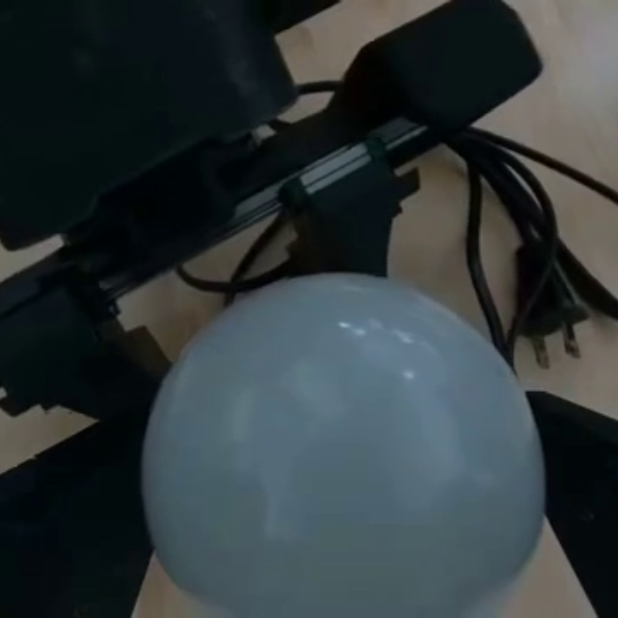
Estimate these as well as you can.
Input: The plug is fixed in place. Closer to the camera or farther from it: which way does the bulb have to go to reach it?
Output: Farther.
Input: Can you confirm whether the gripper is to the right of the plug?
Output: No.
Input: To end up at the bulb, should the plug be nudged left or right?
Output: Left.
Input: Where is the bulb vertically in the frame compared to the plug, up or down?
Output: Down.
